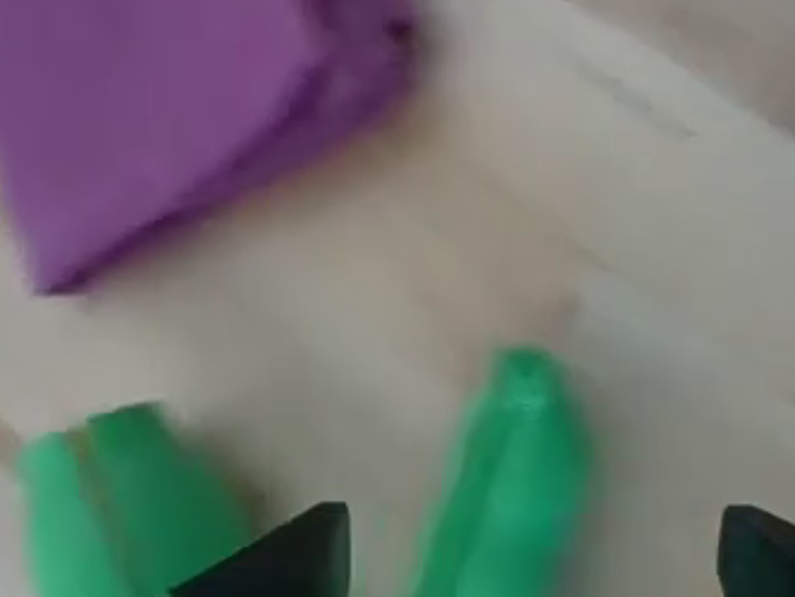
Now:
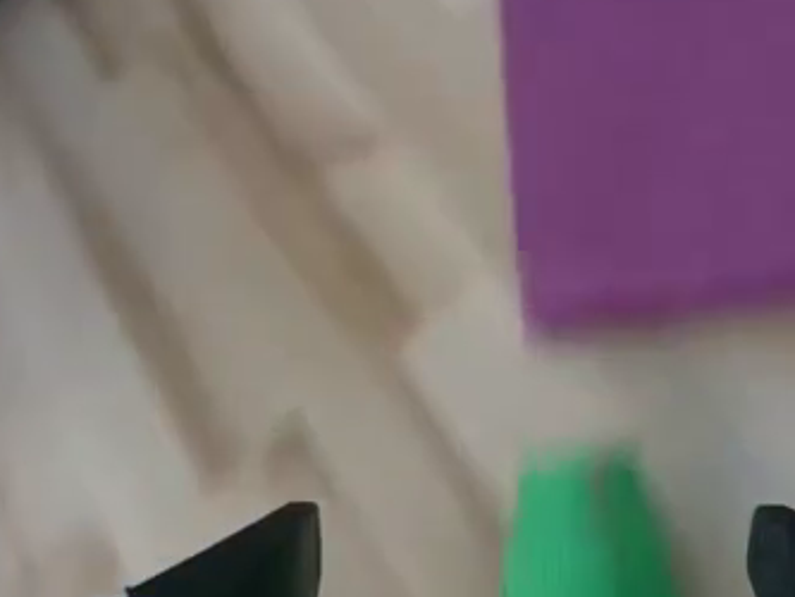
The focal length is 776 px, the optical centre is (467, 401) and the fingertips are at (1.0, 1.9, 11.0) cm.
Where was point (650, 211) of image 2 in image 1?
[117, 115]
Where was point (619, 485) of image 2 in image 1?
[115, 430]
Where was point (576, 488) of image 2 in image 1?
[62, 447]
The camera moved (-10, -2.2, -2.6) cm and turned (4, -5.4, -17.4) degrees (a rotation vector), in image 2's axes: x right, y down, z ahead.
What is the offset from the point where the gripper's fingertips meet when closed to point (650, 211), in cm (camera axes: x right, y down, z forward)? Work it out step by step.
Match in image 1: (117, 115)
Lens distortion: small
With the camera's turn undone = (117, 115) rotated by (-4, 5.4, 17.4) degrees = (295, 107)
Shift in x = 295 - 650 = -355 px
Pixels from centre = 295 - 467 = -172 px
Depth = (focal length * move right - pixels from centre * move ahead) / shift = (776 * (-10) - (-172) * (-2.6)) / (-355) = (-7760 - 447.2) / (-355) = -8207.2 / (-355) = 23.1 cm
Right of the camera = (x - centre x) * depth / focal length = (650 - 467) * 23.1 / 776 = 5.4 cm
Down from the camera = (y - centre y) * depth / focal length = (211 - 401) * 23.1 / 776 = -5.7 cm
Offset = (right, down, depth) - fingertips = (5.4, -5.7, 23.1) - (1.0, 1.9, 11.0) = (4.4, -7.6, 12.1) cm
Is that point where the fingertips would close? no
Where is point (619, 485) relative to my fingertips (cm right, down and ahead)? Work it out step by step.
Match in image 1: (115, 430)
Lens distortion: small
With the camera's turn undone = (115, 430) rotated by (-4, 5.4, 17.4) degrees = (198, 389)
Shift in x = 198 - 619 = -421 px
Pixels from centre = 198 - 467 = -269 px
Depth = (focal length * move right - pixels from centre * move ahead) / shift = (776 * (-10) - (-269) * (-2.6)) / (-421) = (-7760 - 699.4) / (-421) = -8459.4 / (-421) = 20.1 cm
Right of the camera = (x - centre x) * depth / focal length = (619 - 467) * 20.1 / 776 = 3.9 cm
Down from the camera = (y - centre y) * depth / focal length = (485 - 401) * 20.1 / 776 = 2.2 cm
Offset = (right, down, depth) - fingertips = (3.9, 2.2, 20.1) - (1.0, 1.9, 11.0) = (2.9, 0.3, 9.1) cm
Is that point where the fingertips would close? no
